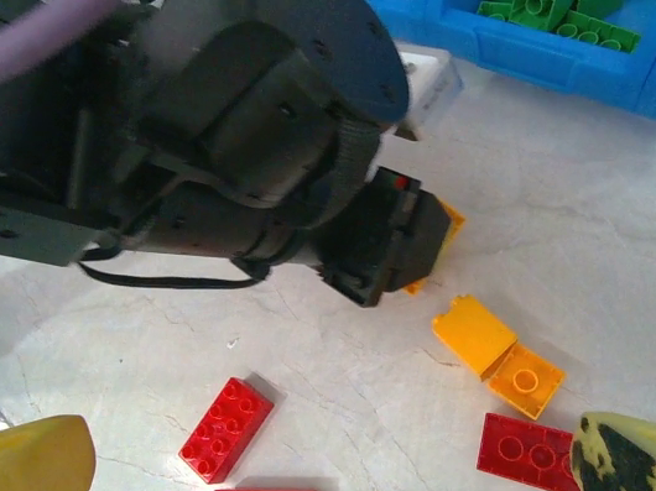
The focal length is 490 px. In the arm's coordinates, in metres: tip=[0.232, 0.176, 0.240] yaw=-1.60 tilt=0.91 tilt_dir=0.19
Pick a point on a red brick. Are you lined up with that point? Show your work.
Red brick: at (530, 455)
Spot straight below the gripper: (435, 463)
Offset right in the picture: about 0.052 m
Offset up in the picture: about 0.003 m
Picture right, in the arm's axes = (cos(yaw), sin(yaw)) = (cos(-1.60), sin(-1.60)) = (-0.029, -1.000)
Picture up, in the arm's axes = (-sin(yaw), cos(yaw)) = (1.000, -0.029)
Move = offset right * picture right + offset up * picture up = 0.052 * (-0.029, -1.000) + 0.003 * (1.000, -0.029) = (0.001, -0.052) m
New position = tip + move = (0.232, 0.176) + (0.001, -0.052) = (0.233, 0.124) m
Length of the move = sqrt(0.001^2 + (-0.052)^2) = 0.052 m
Lined up (within 0.02 m)? 0.052 >= 0.02, so no
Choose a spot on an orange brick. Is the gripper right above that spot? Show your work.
Orange brick: at (496, 354)
Spot straight below the gripper: (435, 463)
Offset right in the picture: about 0.042 m
Offset up in the picture: about 0.056 m
Picture right, in the arm's axes = (cos(yaw), sin(yaw)) = (cos(-1.60), sin(-1.60)) = (-0.029, -1.000)
Picture up, in the arm's axes = (-sin(yaw), cos(yaw)) = (1.000, -0.029)
Move = offset right * picture right + offset up * picture up = 0.042 * (-0.029, -1.000) + 0.056 * (1.000, -0.029) = (0.055, -0.044) m
New position = tip + move = (0.232, 0.176) + (0.055, -0.044) = (0.287, 0.132) m
Length of the move = sqrt(0.055^2 + (-0.044)^2) = 0.070 m
Lined up (within 0.02 m)? 0.070 >= 0.02, so no
